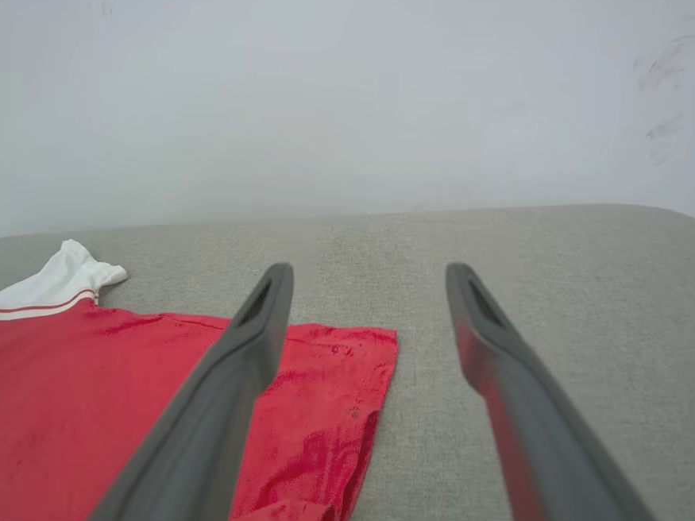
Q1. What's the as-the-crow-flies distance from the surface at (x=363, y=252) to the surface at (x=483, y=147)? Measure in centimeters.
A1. Roughly 30.4 cm.

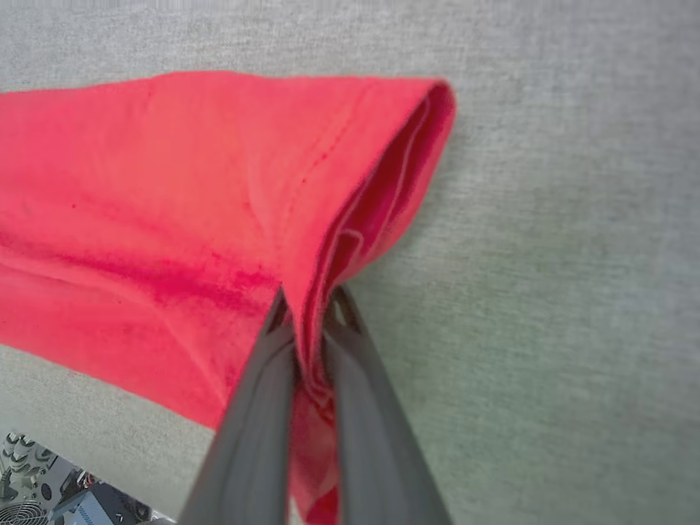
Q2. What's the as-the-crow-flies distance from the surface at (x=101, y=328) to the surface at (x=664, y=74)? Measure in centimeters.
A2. Roughly 22.9 cm.

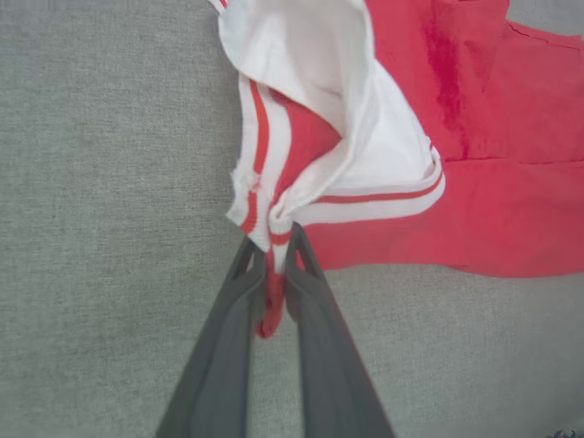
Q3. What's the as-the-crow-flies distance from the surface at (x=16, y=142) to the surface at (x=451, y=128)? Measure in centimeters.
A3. Roughly 26.3 cm.

